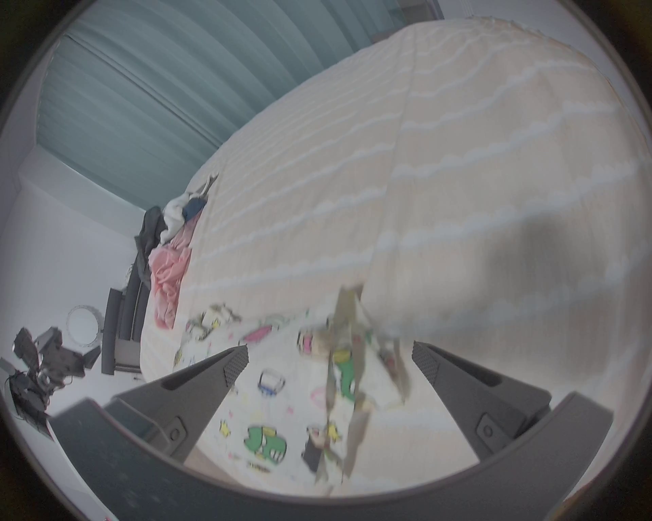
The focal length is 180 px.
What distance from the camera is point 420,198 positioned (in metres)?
0.156

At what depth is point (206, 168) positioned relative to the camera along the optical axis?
91.5 centimetres

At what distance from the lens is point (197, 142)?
110.8 cm

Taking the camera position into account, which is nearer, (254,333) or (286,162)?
(254,333)

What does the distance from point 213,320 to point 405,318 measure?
278mm

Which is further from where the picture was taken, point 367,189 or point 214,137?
point 214,137

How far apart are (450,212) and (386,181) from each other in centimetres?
8.1

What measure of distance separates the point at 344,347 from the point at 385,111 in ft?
1.120

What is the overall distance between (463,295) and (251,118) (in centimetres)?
158.9

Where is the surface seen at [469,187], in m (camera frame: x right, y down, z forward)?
(0.136, -0.070, 0.131)

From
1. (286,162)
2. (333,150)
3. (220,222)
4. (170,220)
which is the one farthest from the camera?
(170,220)

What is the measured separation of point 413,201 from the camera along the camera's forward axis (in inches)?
6.27

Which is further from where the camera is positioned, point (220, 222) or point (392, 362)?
point (220, 222)

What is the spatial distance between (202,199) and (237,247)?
0.438 meters

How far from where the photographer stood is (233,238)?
1.077ft

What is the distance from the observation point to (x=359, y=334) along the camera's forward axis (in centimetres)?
13.2

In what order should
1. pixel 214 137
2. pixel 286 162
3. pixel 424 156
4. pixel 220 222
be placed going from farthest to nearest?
pixel 214 137
pixel 220 222
pixel 286 162
pixel 424 156

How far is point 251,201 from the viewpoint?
0.345 meters

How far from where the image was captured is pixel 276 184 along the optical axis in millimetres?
315

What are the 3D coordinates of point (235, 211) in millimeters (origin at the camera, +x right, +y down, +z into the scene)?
(-211, -115, 373)

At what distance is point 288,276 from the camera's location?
0.216 metres

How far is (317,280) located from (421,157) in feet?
0.602

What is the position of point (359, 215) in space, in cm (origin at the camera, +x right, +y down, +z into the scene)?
(3.8, -5.1, 19.1)
